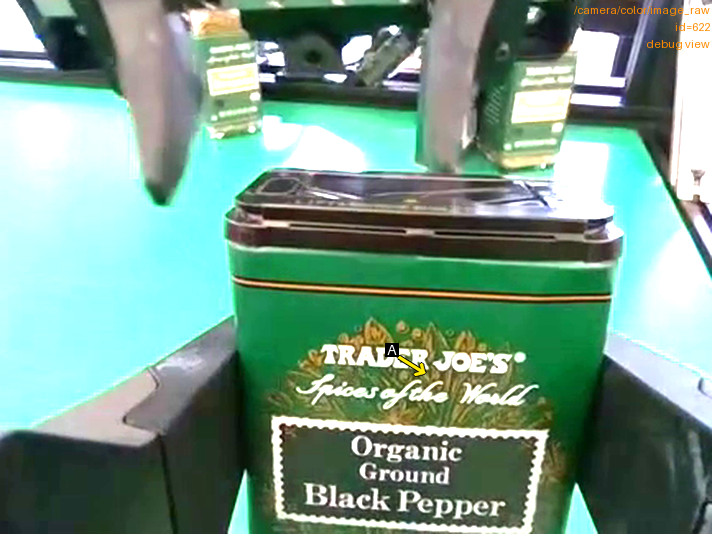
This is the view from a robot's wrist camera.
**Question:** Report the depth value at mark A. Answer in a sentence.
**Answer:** Mark A sits about 7.6 centimeters away.

